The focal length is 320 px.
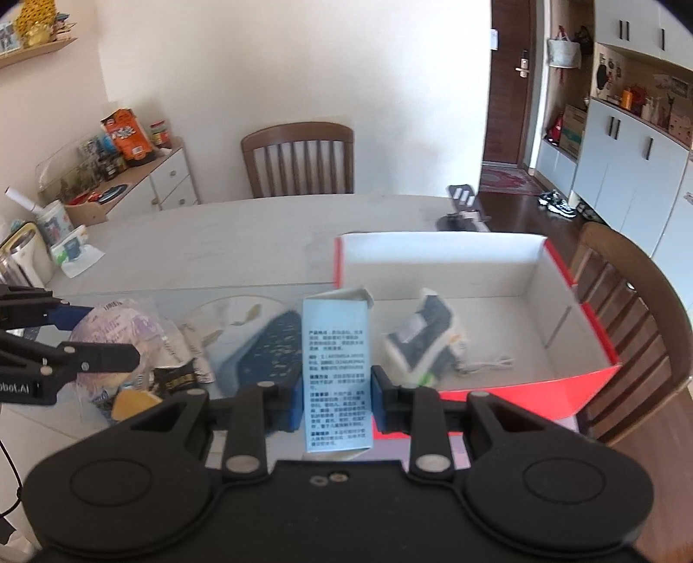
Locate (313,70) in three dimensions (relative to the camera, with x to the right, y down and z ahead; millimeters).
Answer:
(-97, -801, 936)

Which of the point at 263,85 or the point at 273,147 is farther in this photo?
the point at 273,147

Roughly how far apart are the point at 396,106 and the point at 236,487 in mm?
1247

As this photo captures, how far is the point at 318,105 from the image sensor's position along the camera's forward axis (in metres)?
1.033

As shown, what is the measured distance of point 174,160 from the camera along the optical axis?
1054 mm

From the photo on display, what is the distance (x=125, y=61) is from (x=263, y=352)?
1331mm

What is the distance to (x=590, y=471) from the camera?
45mm

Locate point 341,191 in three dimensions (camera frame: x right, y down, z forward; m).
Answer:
(-0.001, -0.421, 1.233)

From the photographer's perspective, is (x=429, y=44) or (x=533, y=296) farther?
(x=429, y=44)

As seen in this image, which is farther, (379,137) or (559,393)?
(379,137)

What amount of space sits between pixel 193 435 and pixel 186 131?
1.359 meters

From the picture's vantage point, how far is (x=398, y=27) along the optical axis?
80.5cm

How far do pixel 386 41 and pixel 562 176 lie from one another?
1.924m

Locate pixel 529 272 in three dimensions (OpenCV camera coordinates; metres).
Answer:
(0.251, -0.036, 0.384)

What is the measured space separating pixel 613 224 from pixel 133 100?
264.7cm

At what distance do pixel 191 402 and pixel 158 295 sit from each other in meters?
0.467

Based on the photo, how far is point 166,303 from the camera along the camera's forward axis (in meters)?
0.455

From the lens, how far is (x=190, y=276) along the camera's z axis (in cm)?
49.8

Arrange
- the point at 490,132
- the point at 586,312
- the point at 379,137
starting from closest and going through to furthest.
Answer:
the point at 586,312
the point at 379,137
the point at 490,132

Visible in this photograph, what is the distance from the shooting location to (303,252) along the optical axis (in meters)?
0.524

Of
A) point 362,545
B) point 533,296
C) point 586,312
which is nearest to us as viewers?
point 362,545

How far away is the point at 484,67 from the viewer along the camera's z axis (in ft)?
2.870

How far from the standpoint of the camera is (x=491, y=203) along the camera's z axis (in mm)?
2061
